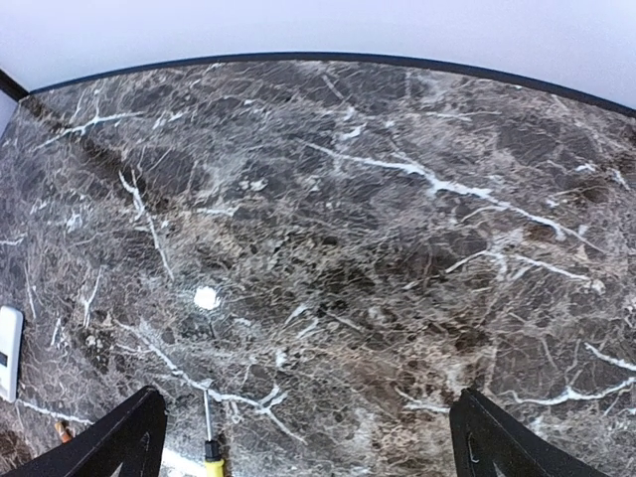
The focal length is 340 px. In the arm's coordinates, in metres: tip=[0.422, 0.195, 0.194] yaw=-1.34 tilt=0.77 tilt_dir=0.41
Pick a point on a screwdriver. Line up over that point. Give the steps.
Screwdriver: at (213, 461)
Spot straight below the gripper: (347, 368)
Offset right in the image: about -0.117 m
Offset up in the image: about -0.090 m
Image right, in the arm's axes = (cos(yaw), sin(yaw)) = (cos(-1.34), sin(-1.34)) = (0.229, -0.973)
Image up, in the arm's axes = (-sin(yaw), cos(yaw)) = (0.973, 0.229)
Move = offset right * image right + offset up * image up = -0.117 * (0.229, -0.973) + (-0.090) * (0.973, 0.229) = (-0.114, 0.093) m
Goal = tip + move = (0.422, 0.195) + (-0.114, 0.093) = (0.308, 0.288) m
Distance to move = sqrt((-0.114)^2 + 0.093^2) = 0.147 m
Already lined up (within 0.02 m)? 0.147 >= 0.02, so no
